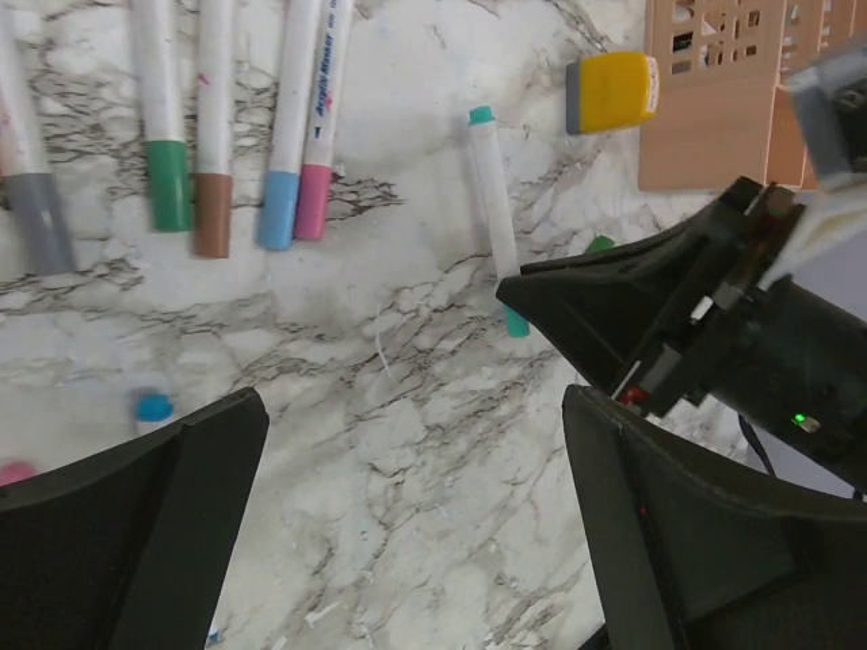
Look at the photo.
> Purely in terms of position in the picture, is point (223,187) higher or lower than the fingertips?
Higher
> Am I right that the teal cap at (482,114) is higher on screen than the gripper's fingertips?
Yes
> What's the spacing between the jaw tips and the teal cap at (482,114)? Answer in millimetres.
171 mm
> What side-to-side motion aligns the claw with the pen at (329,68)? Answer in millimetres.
Left 36 mm
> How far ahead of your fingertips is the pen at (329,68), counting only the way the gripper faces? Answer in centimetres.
13.9 cm
